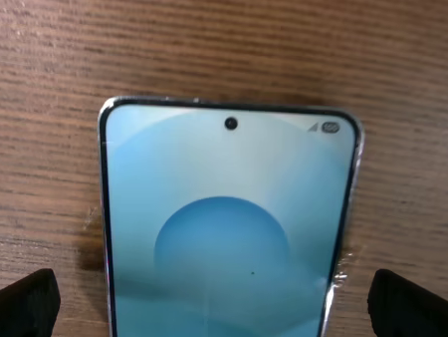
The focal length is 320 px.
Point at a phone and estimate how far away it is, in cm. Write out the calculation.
Position in the image: (229, 175)
Edges: (104, 223), (345, 223)
Apparent span = 345 - 104 = 241 px
Physical span ≈ 7.3 cm
Distance from the camera = focal length · physical span / apparent span = 320 · 7.3 / 241 = 9.7 cm
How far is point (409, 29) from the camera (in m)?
0.089
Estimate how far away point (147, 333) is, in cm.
10.8
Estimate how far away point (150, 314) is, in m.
0.105
